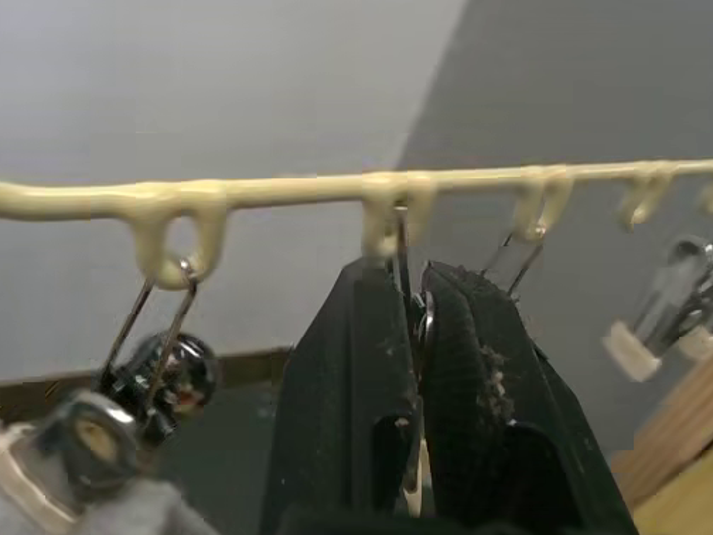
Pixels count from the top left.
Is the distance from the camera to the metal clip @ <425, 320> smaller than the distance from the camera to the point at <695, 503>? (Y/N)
Y
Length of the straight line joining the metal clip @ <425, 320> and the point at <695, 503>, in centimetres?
41 centimetres
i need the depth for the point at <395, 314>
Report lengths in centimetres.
8 centimetres
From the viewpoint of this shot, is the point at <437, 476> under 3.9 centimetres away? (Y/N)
N
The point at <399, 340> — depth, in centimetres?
7 centimetres
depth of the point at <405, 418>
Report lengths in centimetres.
6 centimetres
